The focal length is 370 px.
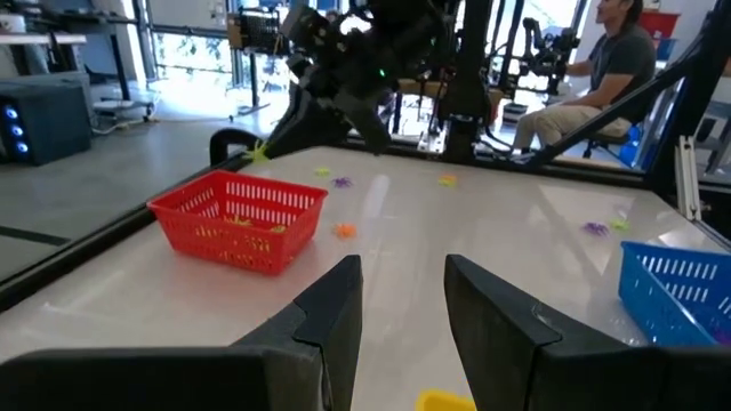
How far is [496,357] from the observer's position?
0.072m

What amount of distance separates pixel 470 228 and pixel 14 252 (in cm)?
172.0

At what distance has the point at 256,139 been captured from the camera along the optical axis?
64.6cm

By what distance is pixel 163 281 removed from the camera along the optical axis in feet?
1.106

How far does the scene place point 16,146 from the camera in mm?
2046

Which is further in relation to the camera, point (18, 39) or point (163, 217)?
point (18, 39)

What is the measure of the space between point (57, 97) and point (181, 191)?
8.091 feet

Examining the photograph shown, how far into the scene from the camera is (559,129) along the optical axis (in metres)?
1.786

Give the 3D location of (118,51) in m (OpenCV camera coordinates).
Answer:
(-2.021, -1.264, 2.941)

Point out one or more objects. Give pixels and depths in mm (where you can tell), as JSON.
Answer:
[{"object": "seated person", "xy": [594, 79]}, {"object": "orange trinket", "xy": [344, 230], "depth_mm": 450}]

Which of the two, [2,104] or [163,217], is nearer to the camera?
[163,217]

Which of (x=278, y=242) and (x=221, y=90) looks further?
(x=221, y=90)

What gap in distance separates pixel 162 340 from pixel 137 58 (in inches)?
158.92

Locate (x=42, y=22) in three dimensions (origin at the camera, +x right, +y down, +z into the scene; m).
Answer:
(-1.941, -1.110, 2.177)

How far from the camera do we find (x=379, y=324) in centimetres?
31.3

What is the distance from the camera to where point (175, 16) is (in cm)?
343.0

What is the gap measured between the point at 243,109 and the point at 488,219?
3.306 metres

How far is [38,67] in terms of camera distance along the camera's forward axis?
7.675 ft
